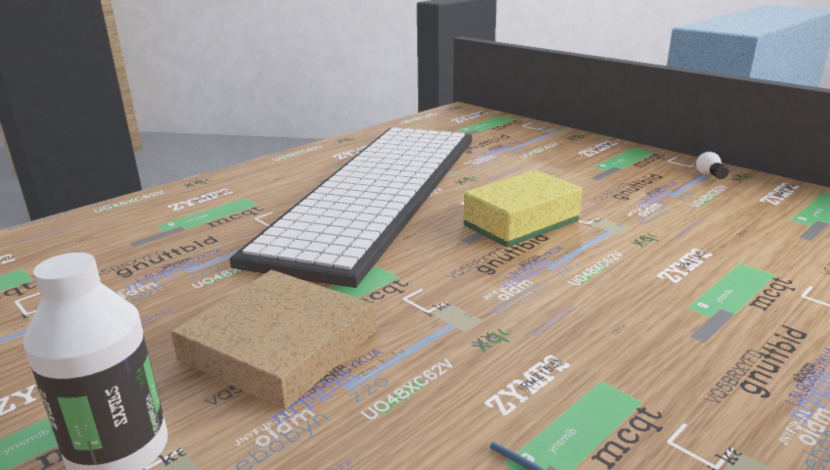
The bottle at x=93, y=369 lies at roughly 0.35 m from the camera.
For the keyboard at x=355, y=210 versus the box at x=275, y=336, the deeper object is the keyboard.
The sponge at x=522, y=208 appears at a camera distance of 0.64 m.
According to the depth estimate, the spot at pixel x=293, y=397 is 0.44 m from the camera.
